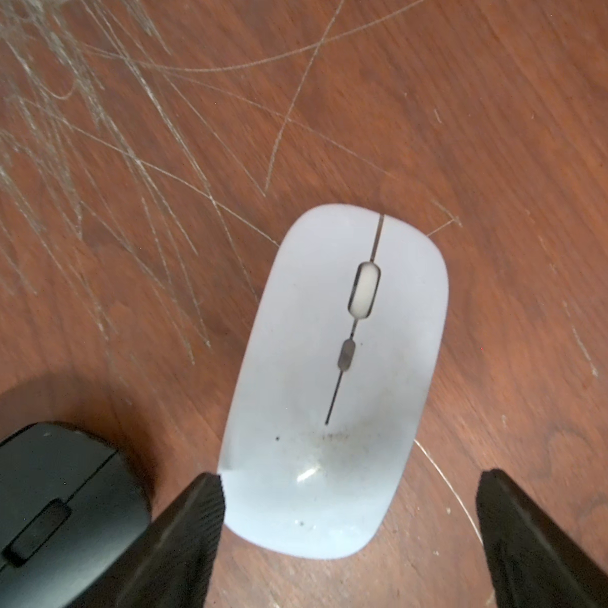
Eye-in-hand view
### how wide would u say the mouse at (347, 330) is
5.8 cm.

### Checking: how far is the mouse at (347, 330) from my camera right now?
10.4 cm.

